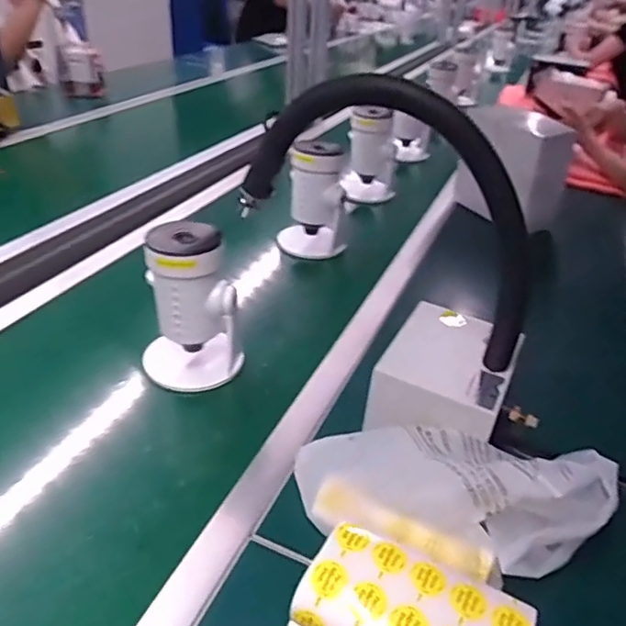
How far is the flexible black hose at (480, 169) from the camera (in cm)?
56.1
